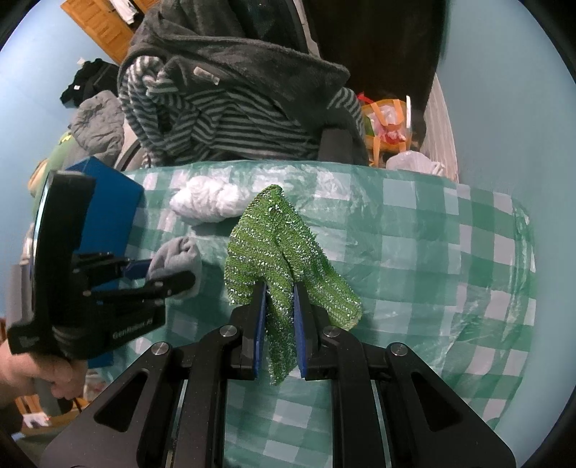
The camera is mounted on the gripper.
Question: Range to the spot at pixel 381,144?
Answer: Approximately 63.5 centimetres

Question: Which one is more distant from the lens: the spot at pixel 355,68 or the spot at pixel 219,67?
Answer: The spot at pixel 355,68

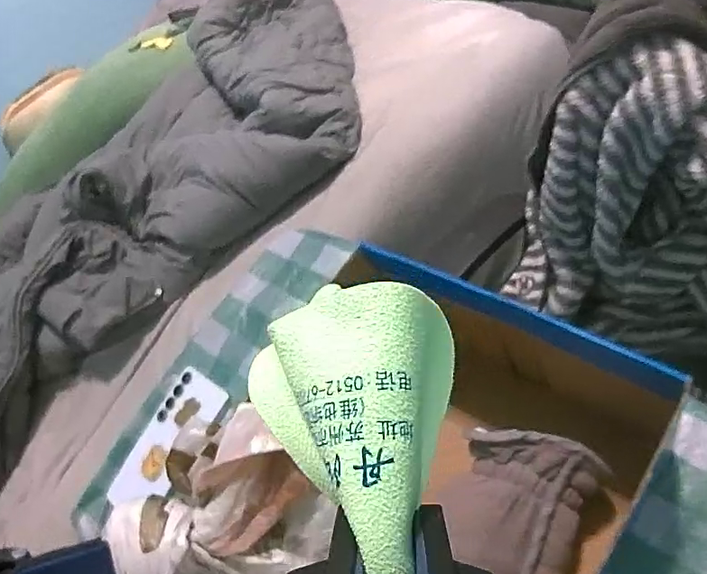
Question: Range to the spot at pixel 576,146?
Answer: Approximately 43.7 centimetres

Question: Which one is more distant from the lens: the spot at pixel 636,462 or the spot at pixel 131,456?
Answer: The spot at pixel 131,456

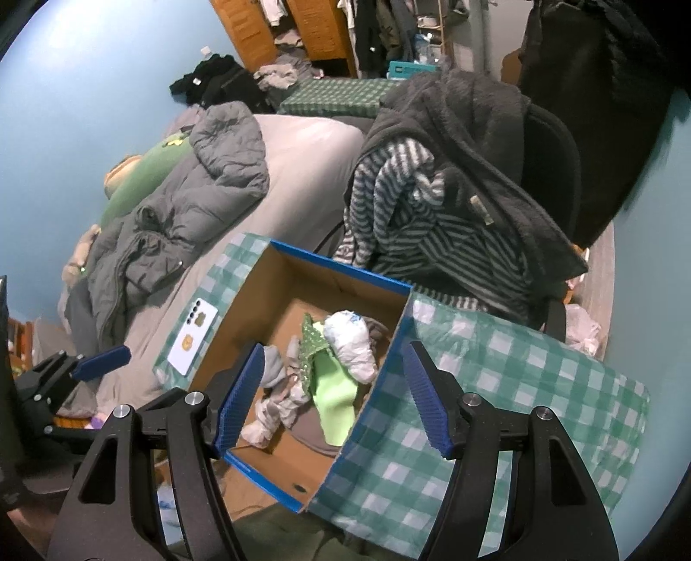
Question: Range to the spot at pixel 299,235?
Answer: Approximately 103.6 centimetres

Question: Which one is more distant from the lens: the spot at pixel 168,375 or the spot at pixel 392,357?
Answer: The spot at pixel 168,375

